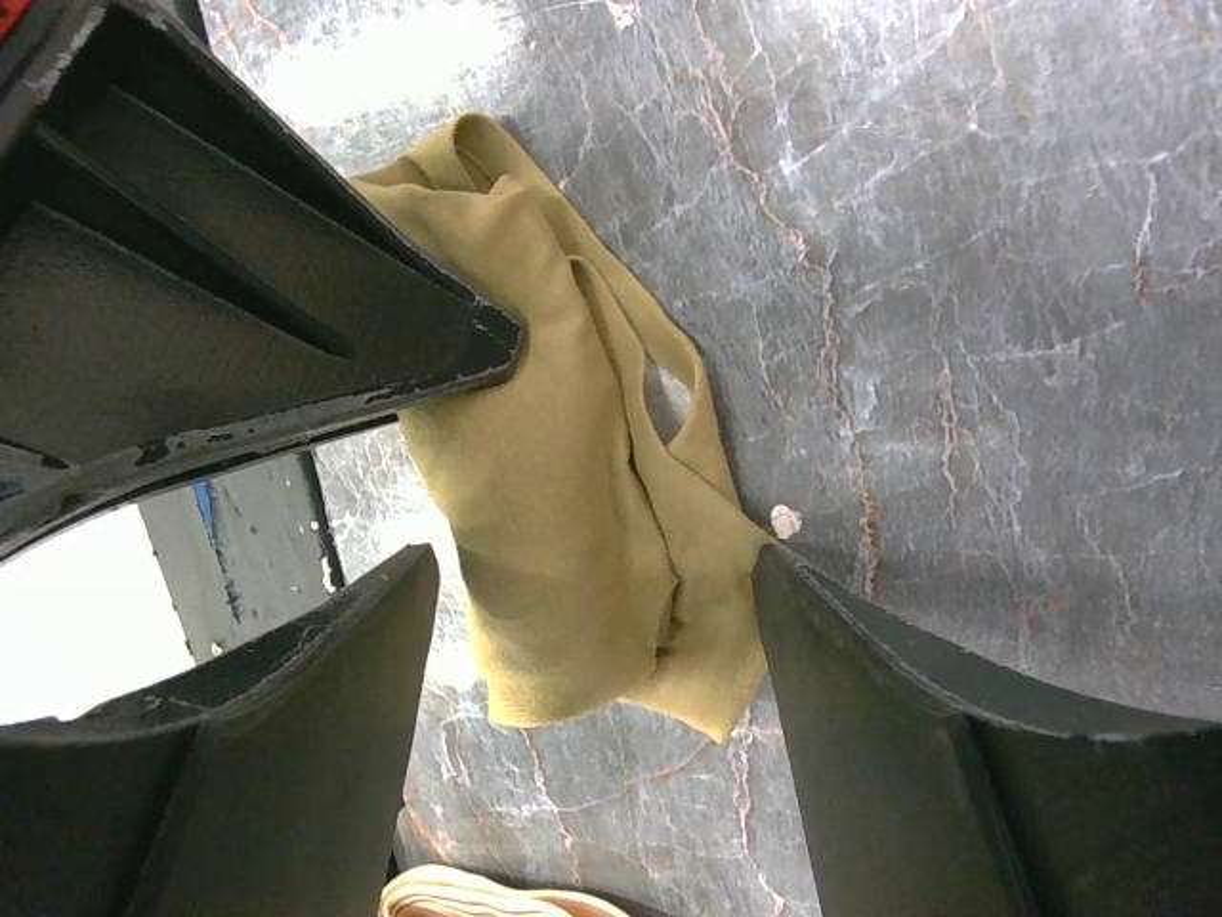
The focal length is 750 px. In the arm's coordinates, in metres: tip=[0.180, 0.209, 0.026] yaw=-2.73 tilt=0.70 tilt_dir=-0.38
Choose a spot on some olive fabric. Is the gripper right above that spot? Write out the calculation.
Olive fabric: pixel (608, 545)
Where the gripper would land: (597, 564)
Offset right in the picture ~ 0.000 m
Offset up in the picture ~ 0.003 m
Picture right, in the arm's axes = (cos(yaw), sin(yaw)) = (cos(-2.73), sin(-2.73)) = (-0.916, -0.400)
Picture up, in the arm's axes = (-sin(yaw), cos(yaw)) = (0.400, -0.916)
Move = offset right * picture right + offset up * picture up = 0.000 * (-0.916, -0.400) + 0.003 * (0.400, -0.916) = (0.001, -0.003) m
Goal = tip + move = (0.180, 0.209) + (0.001, -0.003) = (0.181, 0.206) m
Distance to move = sqrt(0.001**2 + (-0.003)**2) = 0.003 m
Lined up (within 0.02 m)? 0.003 < 0.02, so yes
